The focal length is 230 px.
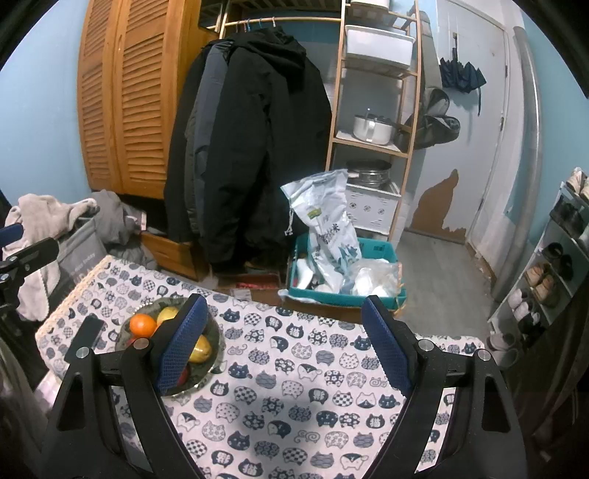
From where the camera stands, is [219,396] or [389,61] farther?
[389,61]

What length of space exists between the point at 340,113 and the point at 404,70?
39.5 cm

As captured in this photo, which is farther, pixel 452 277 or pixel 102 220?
pixel 452 277

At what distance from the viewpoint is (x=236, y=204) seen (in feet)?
2.133

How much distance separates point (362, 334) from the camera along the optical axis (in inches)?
17.88

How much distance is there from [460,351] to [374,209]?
0.558m

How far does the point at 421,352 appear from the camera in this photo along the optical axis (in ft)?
0.216

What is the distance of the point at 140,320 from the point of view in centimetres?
38.5

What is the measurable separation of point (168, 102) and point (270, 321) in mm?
746

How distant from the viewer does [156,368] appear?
0.199ft

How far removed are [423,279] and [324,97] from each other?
113.4 centimetres

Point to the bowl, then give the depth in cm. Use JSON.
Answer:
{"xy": [215, 341], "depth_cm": 39.6}

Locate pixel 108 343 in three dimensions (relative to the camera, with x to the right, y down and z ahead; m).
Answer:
(-0.425, 0.252, 0.381)

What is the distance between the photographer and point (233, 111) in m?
0.537

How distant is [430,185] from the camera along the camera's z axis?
4.541 feet

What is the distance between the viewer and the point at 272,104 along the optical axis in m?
0.573

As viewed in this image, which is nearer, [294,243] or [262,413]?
[262,413]

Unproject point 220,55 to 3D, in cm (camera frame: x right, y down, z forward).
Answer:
(-19.7, -56.3, 51.1)
